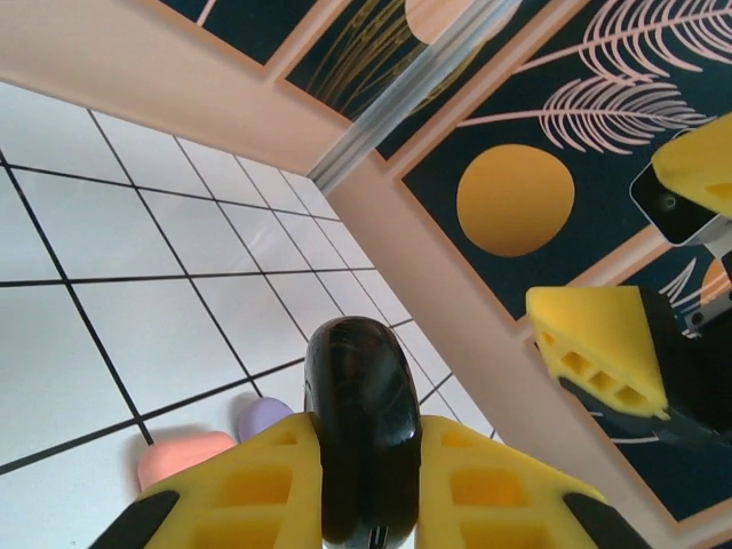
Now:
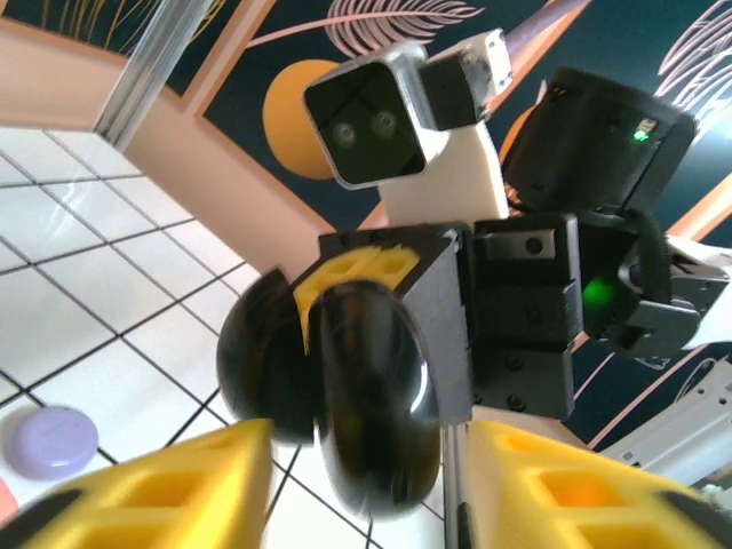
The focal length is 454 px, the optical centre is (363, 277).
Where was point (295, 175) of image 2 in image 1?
[476, 247]
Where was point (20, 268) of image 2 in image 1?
[254, 273]
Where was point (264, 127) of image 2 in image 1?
[457, 198]
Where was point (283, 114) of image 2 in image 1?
[477, 190]
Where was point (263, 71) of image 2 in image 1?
[468, 149]
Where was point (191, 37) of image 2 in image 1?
[409, 112]
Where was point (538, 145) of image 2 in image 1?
moved
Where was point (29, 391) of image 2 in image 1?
[252, 380]
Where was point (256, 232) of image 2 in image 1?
[425, 294]
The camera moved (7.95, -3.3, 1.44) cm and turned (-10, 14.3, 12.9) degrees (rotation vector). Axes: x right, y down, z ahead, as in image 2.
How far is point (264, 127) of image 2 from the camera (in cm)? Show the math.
Same point in image 1: (457, 198)
Lens distortion: small
With the camera's turn undone = (457, 198) rotated by (10, -14.3, -12.9) degrees = (315, 108)
Shift in x = 315 − 264 = 51 px
Pixels from centre = 315 − 363 = -48 px
Depth = (focal length × move right − pixels from centre × move ahead) ÷ shift = (454 × 7.95 − (-48) × 1.44) ÷ 51 = (3609.3 − (-69.12)) ÷ 51 = 3678.42 ÷ 51 = 72.1 cm
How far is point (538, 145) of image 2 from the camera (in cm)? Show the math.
Same point in image 1: it moved, so can't triangulate
Depth by eye ≈ 20.7 cm
